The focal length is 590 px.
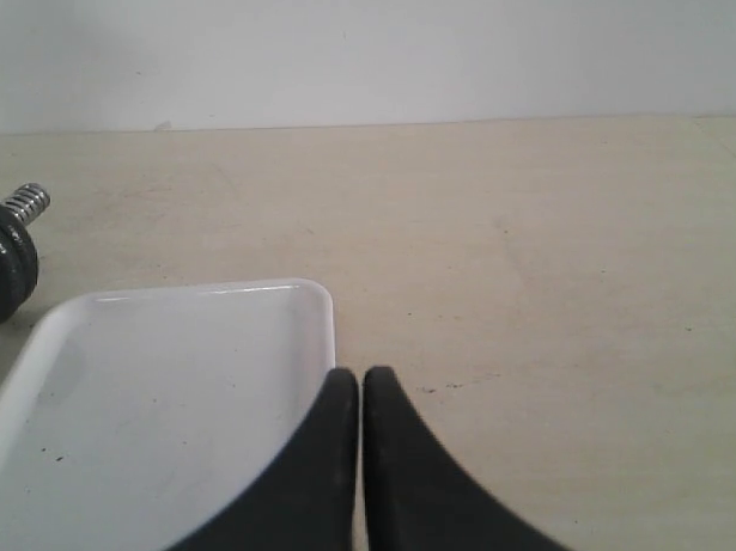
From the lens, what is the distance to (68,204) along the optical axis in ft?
1.829

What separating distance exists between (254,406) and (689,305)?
11.90 inches

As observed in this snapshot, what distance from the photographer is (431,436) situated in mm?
88

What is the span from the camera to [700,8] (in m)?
0.611

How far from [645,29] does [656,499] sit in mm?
518

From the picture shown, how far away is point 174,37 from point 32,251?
319 millimetres

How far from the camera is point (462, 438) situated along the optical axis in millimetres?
331

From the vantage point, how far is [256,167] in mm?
610

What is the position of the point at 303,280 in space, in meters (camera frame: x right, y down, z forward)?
(-0.048, 0.003, 0.435)

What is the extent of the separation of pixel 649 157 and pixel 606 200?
0.113m

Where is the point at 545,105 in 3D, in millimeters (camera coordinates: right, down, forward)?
(206, -198, 681)

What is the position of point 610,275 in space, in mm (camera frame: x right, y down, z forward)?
(182, 0, 445)

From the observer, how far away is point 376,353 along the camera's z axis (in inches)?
15.19

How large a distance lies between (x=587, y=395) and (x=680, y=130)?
0.439 m

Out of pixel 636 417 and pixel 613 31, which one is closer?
pixel 636 417

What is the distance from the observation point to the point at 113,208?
1.801ft

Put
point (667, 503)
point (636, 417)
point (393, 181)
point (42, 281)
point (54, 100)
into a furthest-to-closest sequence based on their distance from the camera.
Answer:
point (54, 100) → point (393, 181) → point (42, 281) → point (636, 417) → point (667, 503)

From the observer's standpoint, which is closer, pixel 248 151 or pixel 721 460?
pixel 721 460

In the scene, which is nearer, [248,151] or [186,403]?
[186,403]

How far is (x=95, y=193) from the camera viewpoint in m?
0.574

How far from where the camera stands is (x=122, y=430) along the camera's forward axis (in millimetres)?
340

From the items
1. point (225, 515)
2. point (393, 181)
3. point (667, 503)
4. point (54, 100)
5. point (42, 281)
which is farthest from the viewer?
point (54, 100)

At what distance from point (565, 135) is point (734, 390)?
1.232ft
